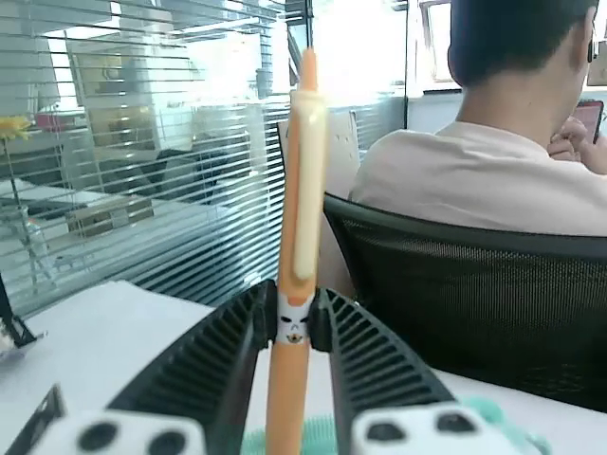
Comparing the black chair at (474, 285) with the pen at (302, 238), the object at greater depth is the black chair.
Pixel (341, 369) lies at roughly 9.7 cm from the camera.
For pixel (169, 86) versus pixel (311, 136), closer to the camera is pixel (311, 136).
Between pixel (172, 220) and pixel (419, 302), the object deeper in the scene is pixel (172, 220).
Of pixel (532, 321) and pixel (116, 209), the more distant from the viewpoint is pixel (116, 209).
The vector from the black chair at (474, 285) to the pen at (302, 238) has a length of 42.3 cm.
